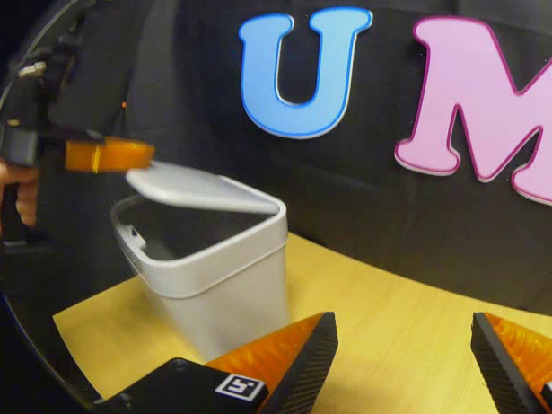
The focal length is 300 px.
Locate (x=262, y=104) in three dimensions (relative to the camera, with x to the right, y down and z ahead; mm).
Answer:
(-45, -256, 618)

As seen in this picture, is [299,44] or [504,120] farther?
[299,44]

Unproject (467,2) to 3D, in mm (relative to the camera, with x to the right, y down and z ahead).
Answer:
(251, -376, 265)

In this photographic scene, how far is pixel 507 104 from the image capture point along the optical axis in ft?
0.962

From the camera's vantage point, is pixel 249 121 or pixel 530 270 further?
pixel 249 121

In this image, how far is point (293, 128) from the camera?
1.953 ft

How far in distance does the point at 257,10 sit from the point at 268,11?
3.8 centimetres

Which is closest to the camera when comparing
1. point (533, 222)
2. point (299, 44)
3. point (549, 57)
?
point (549, 57)

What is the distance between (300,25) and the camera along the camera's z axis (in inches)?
18.94

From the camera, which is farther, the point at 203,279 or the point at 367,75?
the point at 367,75

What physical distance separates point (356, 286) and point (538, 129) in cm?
52.2

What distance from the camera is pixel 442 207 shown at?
458 mm

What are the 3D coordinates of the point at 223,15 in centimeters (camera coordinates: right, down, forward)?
(-19.5, -51.2, 56.5)

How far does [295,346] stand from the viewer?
11.8 centimetres

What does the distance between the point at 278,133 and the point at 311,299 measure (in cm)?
41.5

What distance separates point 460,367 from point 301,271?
1.416 feet

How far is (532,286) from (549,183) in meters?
0.275

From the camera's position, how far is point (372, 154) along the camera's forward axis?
1.667 ft

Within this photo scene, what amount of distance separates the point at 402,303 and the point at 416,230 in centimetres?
18.8

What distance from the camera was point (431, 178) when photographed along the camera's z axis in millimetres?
447

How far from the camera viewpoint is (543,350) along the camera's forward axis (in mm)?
62

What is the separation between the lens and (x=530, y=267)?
37.7 cm

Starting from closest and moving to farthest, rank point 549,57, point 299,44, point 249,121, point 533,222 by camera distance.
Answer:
1. point 549,57
2. point 533,222
3. point 299,44
4. point 249,121
